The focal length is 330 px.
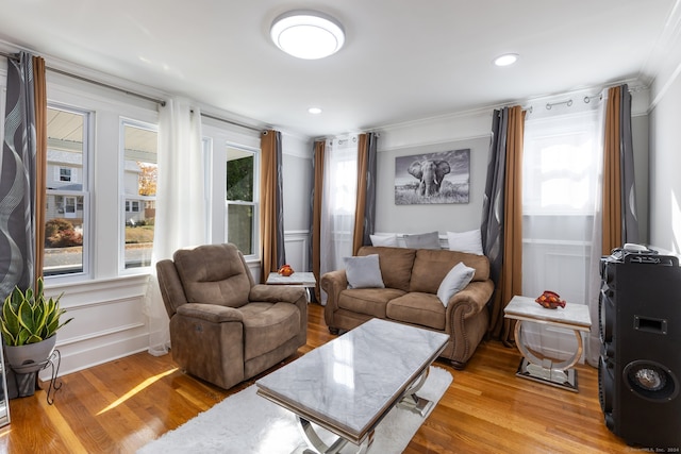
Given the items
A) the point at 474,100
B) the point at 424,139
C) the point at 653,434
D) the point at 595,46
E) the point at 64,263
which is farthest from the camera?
the point at 424,139

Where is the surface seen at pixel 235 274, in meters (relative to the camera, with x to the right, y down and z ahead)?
(-1.02, 0.46, 3.18)

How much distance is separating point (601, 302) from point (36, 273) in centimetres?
395

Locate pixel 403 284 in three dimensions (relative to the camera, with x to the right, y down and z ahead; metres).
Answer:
(0.71, 0.64, 3.68)

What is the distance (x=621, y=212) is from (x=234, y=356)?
3340 millimetres

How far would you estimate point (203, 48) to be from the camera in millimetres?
2357

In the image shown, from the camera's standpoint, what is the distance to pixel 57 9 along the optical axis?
1.95 meters

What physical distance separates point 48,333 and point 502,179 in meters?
4.05

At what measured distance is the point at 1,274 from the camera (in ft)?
7.42

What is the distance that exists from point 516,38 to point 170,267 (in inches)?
120

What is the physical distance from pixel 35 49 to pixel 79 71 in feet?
0.91

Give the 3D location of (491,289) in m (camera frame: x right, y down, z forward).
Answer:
(1.44, 0.60, 3.13)

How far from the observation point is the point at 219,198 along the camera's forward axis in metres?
3.84

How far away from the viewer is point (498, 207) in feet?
11.0

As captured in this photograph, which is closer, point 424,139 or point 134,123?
point 134,123

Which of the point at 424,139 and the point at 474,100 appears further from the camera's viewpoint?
the point at 424,139

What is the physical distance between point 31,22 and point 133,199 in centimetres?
149

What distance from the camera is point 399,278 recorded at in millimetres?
3699

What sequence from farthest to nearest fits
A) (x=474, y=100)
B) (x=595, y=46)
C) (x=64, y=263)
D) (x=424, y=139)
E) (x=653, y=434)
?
(x=424, y=139), (x=474, y=100), (x=64, y=263), (x=595, y=46), (x=653, y=434)

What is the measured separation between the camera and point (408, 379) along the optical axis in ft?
5.35

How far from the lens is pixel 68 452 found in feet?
5.80

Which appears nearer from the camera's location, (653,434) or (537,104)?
(653,434)

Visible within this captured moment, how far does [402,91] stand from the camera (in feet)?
10.3
